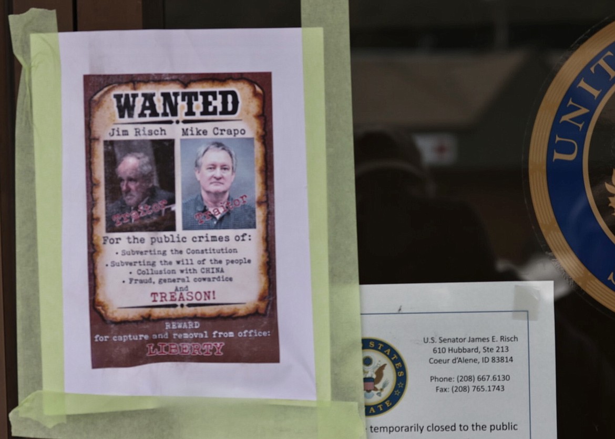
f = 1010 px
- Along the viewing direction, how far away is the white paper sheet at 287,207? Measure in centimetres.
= 75.6
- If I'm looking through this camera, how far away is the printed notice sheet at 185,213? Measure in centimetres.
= 75.2
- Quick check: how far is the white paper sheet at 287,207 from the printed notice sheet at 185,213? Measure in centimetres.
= 7.6
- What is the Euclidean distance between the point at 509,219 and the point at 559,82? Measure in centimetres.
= 10.9
